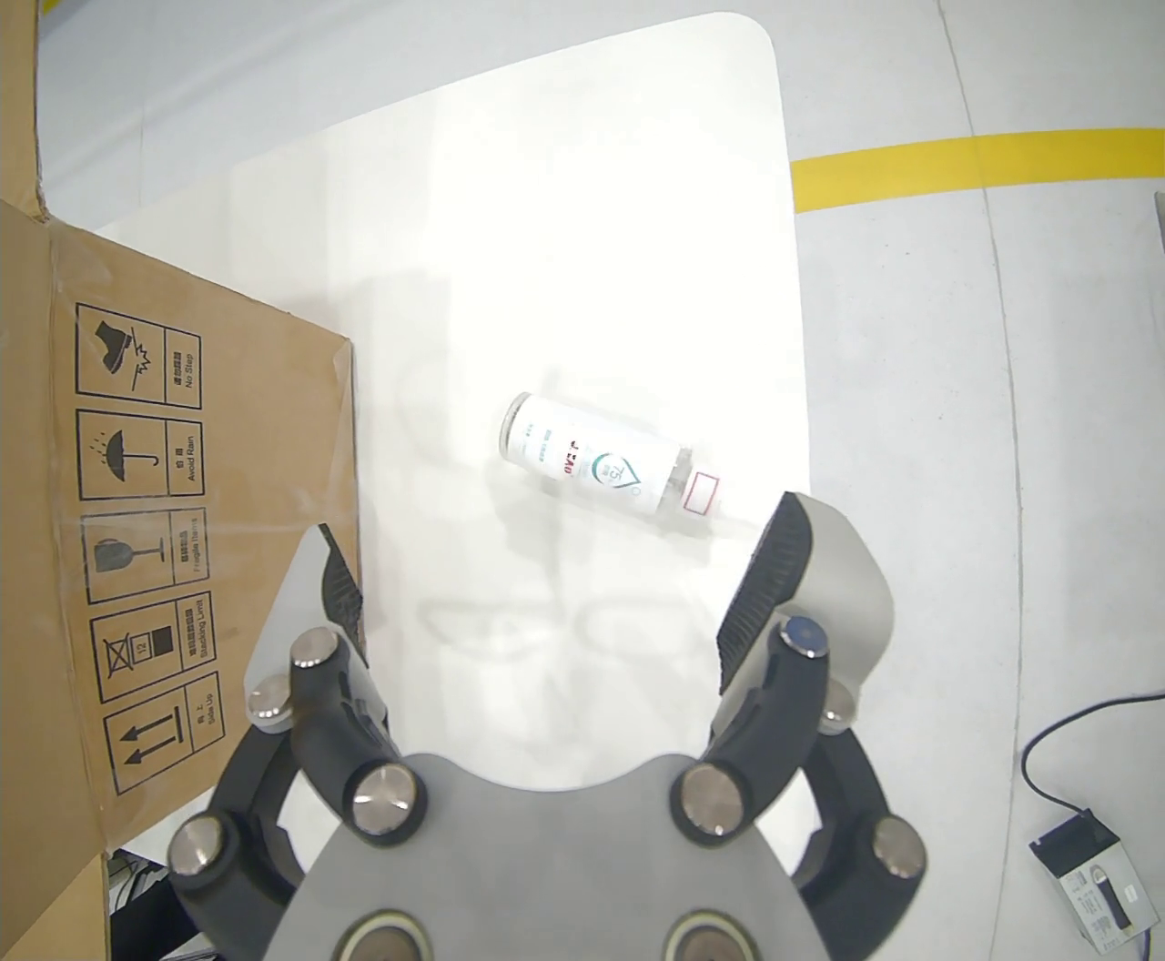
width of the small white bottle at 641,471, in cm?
Approximately 3.9 centimetres.
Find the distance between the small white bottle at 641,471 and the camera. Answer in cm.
20.5 centimetres, roughly.
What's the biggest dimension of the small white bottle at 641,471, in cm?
That's around 11.2 centimetres.
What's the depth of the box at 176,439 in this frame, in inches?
About 7.2 inches from the camera.
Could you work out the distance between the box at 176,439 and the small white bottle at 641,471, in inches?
My estimate is 8.0 inches.
